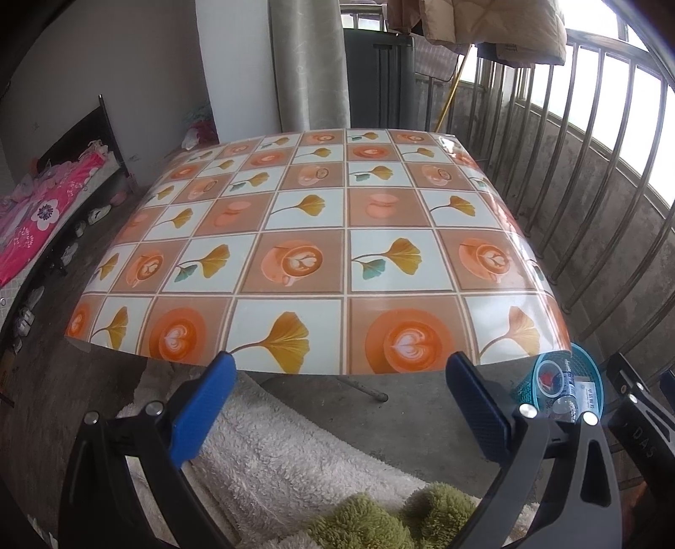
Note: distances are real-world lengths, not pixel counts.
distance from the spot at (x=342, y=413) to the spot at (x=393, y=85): 1.130 m
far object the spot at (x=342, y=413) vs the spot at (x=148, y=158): the spot at (x=148, y=158)
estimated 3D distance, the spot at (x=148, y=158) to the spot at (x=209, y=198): 1.877 m
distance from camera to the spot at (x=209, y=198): 0.358 m
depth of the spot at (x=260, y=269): 0.245 m
